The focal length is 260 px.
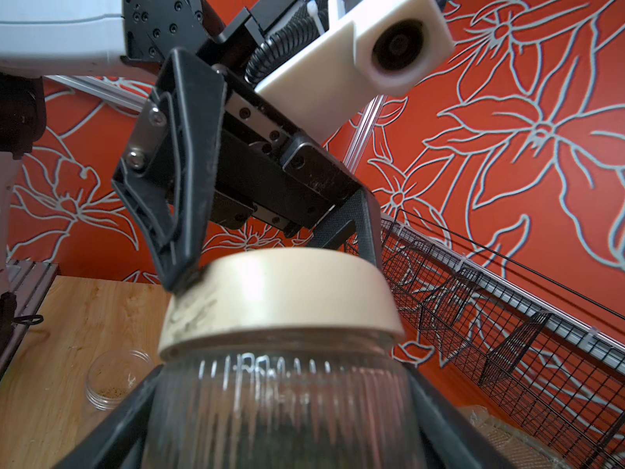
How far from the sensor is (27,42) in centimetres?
19.4

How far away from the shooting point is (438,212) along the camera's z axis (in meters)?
0.659

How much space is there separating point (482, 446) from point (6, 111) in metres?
0.430

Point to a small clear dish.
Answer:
[115, 378]

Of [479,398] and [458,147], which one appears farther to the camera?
[458,147]

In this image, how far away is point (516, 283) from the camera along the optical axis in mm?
522

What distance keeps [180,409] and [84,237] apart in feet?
2.530

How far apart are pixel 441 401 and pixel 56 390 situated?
1.861 ft

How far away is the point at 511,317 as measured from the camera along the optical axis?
516 millimetres

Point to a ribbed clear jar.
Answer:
(282, 414)

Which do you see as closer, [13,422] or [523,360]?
[13,422]

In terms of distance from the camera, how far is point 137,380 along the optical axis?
0.352 m

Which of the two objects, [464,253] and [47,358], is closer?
[47,358]

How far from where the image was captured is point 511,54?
58.7 cm

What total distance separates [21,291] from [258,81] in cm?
70.6

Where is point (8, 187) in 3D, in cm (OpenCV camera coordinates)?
(-36.9, -5.3, 27.7)

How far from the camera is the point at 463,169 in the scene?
628mm

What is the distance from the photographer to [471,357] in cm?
56.2

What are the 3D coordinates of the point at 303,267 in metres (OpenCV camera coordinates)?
(-0.003, 0.009, 0.075)
